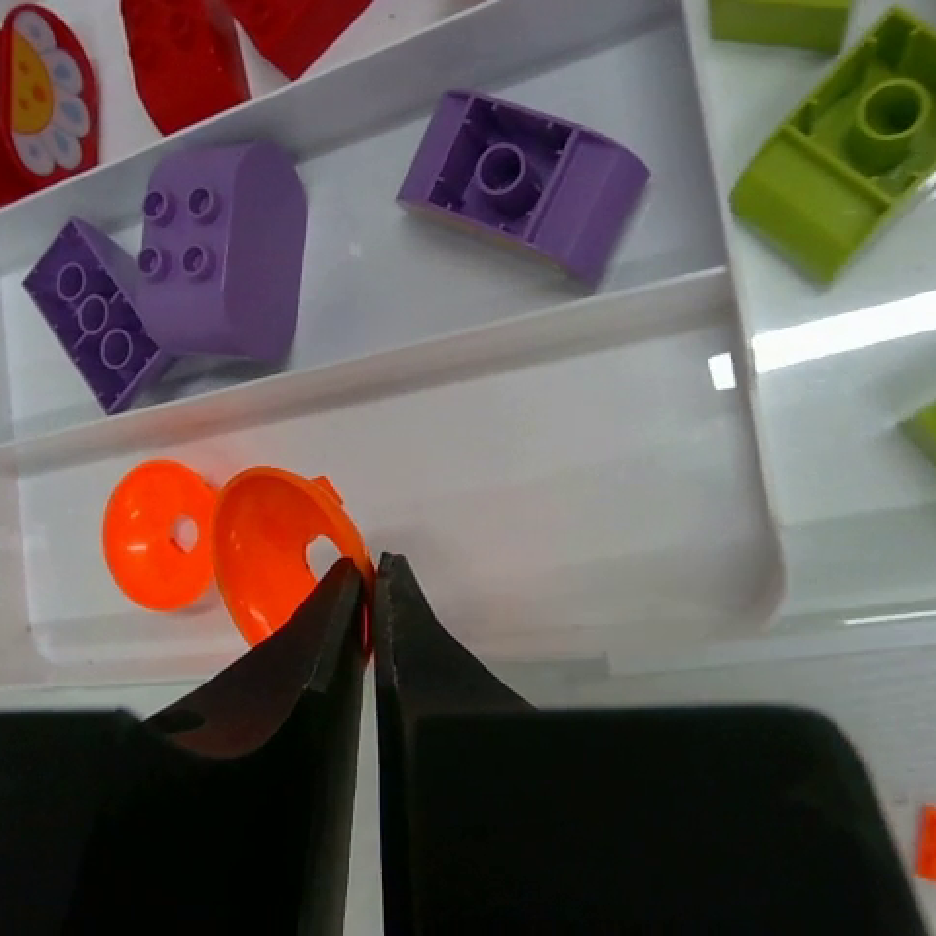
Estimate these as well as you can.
If the arm swaps the places of the yellow-green brick at [749, 28] and the lego at [502, 170], which way does the lego at [502, 170] travel in the image, right or left?

right

Swinging the camera left or right would put the yellow-green brick at [749, 28] closer to the centre of view. Which is it?

right

